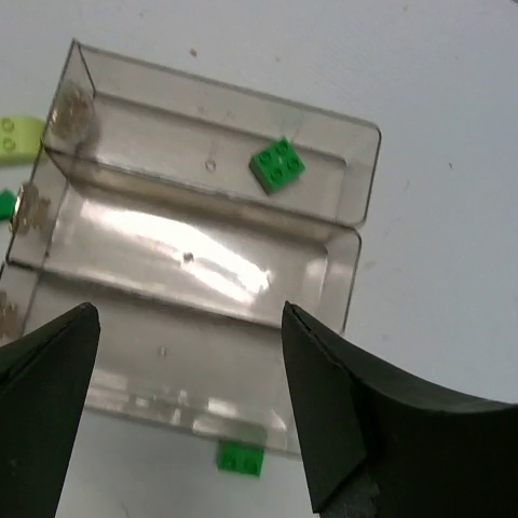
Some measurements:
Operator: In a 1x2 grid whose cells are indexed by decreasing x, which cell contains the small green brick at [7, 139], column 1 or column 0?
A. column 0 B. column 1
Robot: B. column 1
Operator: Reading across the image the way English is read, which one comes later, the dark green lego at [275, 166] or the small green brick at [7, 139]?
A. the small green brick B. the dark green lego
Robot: B. the dark green lego
